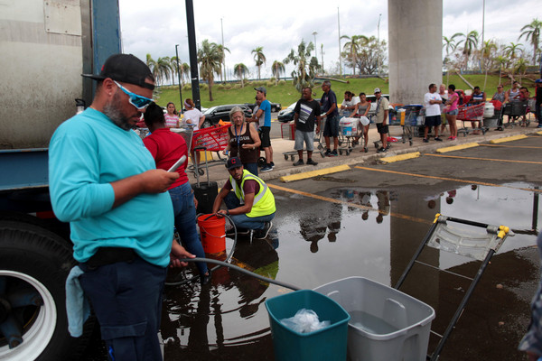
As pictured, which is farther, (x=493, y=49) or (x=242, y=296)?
(x=493, y=49)

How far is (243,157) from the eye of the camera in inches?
277

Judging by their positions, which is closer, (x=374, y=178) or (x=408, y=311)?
(x=408, y=311)

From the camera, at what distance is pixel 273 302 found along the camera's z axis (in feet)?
8.13

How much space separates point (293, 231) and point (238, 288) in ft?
5.91

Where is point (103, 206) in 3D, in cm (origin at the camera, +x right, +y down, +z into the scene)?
(-69, 11, 163)

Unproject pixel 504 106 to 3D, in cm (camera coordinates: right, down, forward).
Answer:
(938, -299, 1596)

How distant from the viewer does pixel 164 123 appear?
4.14 metres

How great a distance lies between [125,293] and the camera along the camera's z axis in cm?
179

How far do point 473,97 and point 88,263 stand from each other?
683 inches

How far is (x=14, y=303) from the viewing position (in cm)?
250

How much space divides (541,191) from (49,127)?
763 cm

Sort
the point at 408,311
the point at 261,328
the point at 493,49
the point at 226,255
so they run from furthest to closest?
the point at 493,49
the point at 226,255
the point at 261,328
the point at 408,311

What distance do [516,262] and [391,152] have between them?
7.48 m

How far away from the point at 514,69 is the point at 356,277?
67.2 meters

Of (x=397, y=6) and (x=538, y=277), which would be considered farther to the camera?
(x=397, y=6)

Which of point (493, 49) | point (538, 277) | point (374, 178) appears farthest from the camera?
point (493, 49)

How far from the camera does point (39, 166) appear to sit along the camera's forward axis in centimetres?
250

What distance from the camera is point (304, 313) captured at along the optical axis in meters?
2.44

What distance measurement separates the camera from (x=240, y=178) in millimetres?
5113

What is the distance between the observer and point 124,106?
1.84 m

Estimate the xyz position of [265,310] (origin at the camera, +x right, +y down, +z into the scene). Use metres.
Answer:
(-0.05, 1.16, 3.55)

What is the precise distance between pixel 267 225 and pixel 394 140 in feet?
29.3
